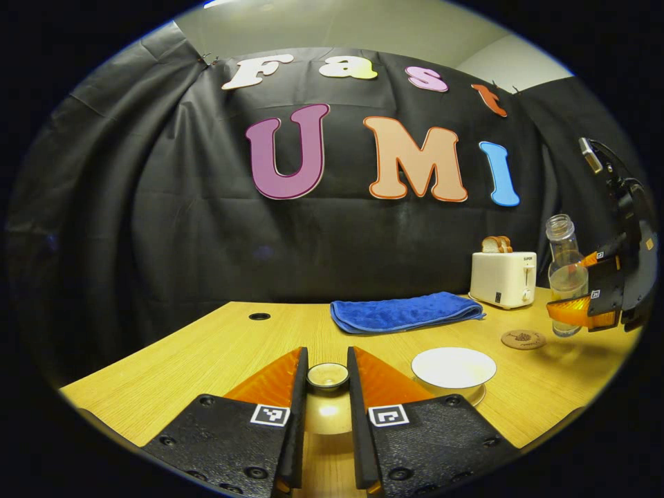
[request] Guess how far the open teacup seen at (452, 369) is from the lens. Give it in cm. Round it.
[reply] Looks like 16cm.
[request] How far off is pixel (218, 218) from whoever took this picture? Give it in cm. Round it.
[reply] Roughly 60cm.
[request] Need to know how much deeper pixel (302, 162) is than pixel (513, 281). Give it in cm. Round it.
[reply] Something like 16cm.
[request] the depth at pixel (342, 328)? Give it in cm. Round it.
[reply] About 40cm from the camera.
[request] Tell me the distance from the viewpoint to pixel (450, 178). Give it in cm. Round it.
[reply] Pixel (450, 178) sits about 61cm away.
